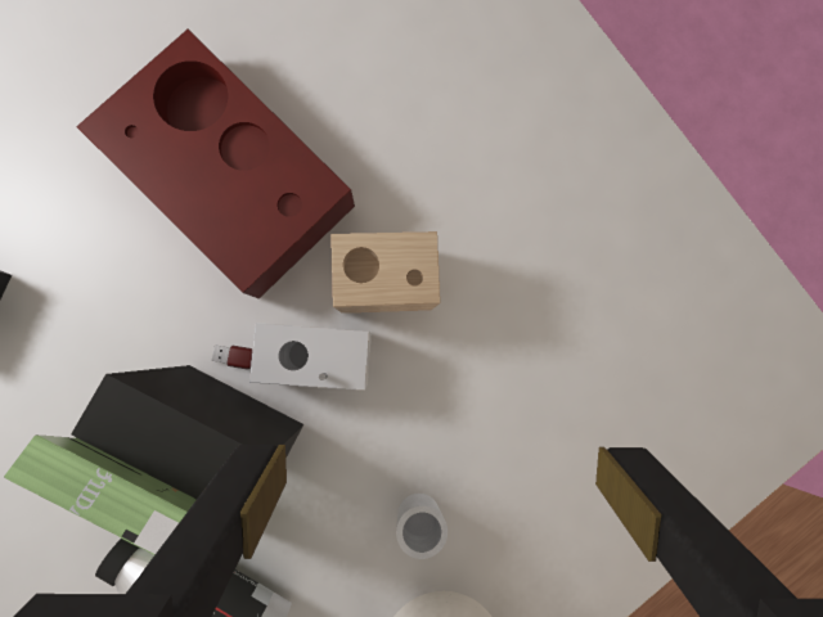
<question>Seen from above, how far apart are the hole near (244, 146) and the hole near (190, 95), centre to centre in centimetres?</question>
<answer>5</answer>
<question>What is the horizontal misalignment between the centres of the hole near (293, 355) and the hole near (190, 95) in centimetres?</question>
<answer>20</answer>
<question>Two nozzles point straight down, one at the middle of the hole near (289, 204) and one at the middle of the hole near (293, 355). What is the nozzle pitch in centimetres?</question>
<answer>11</answer>
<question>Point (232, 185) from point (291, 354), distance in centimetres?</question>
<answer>13</answer>
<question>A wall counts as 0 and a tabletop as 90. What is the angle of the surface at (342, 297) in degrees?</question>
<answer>90</answer>
